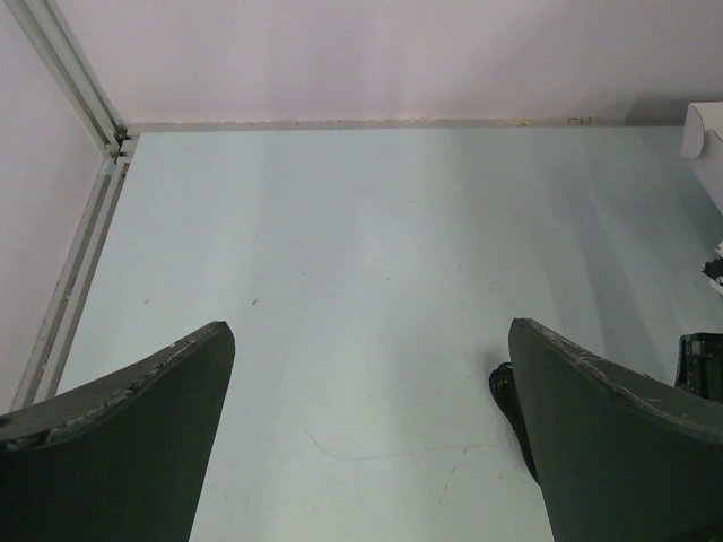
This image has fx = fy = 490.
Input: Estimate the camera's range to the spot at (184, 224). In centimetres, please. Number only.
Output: 54.5
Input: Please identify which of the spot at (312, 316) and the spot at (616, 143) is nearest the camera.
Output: spot at (312, 316)
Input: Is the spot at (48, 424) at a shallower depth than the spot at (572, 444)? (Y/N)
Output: Y
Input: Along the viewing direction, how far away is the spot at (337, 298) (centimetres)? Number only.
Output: 49.2
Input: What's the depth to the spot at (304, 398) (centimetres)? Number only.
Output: 43.8
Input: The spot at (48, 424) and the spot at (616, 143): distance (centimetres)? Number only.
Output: 67.2
